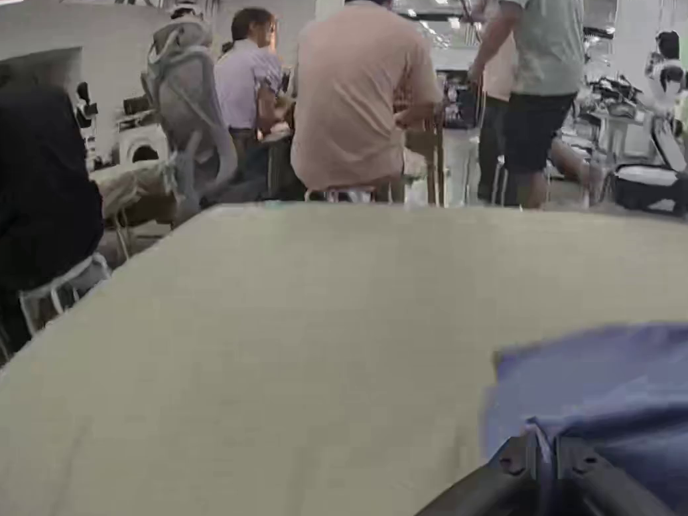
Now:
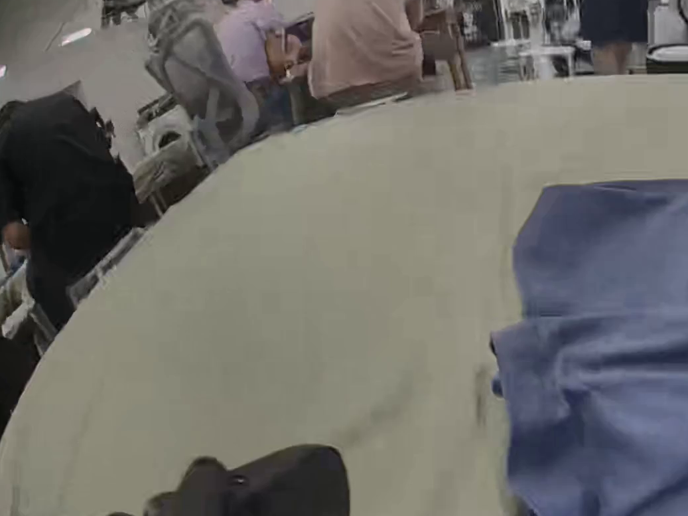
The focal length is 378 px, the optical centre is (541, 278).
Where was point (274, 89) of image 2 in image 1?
[255, 144]
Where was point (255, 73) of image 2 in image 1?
[242, 121]
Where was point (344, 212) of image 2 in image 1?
[314, 351]
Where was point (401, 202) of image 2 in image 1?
[369, 357]
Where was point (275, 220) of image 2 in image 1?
[246, 334]
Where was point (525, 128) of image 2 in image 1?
[487, 282]
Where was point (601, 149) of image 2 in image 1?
[553, 326]
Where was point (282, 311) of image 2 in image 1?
[260, 456]
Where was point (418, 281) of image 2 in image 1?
[385, 459]
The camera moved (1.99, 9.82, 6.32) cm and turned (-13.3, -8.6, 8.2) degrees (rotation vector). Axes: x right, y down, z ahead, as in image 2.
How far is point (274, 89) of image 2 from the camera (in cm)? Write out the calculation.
Same point in image 1: (255, 144)
Lens distortion: too large to triangulate
Depth ≈ 120.6 cm
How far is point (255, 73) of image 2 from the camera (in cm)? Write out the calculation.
Same point in image 1: (242, 121)
Lens distortion: too large to triangulate
Depth ≈ 111.0 cm
